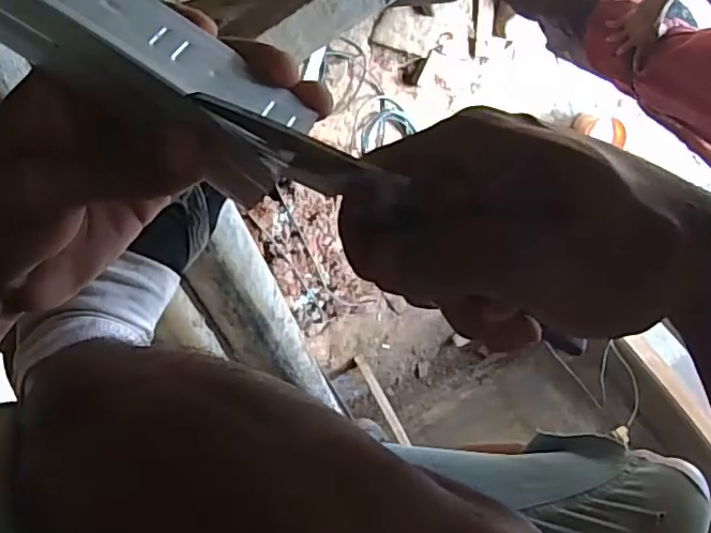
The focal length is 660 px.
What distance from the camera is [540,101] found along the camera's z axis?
2608 millimetres

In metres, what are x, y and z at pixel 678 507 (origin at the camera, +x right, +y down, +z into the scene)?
(0.238, 0.152, 0.402)

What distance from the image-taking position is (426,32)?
7.027 ft

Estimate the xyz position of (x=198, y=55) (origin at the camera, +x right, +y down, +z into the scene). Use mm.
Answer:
(-53, -78, 226)

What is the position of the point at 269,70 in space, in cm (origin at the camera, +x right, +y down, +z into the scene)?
(-2.9, -7.3, 23.6)

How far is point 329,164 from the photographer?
0.742ft

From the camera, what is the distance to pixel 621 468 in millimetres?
429

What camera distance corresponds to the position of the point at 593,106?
107.50 inches

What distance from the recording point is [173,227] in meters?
0.42

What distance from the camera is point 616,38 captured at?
1389 mm

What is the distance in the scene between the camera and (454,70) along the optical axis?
231.9cm

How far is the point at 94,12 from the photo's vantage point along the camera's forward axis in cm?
20.8
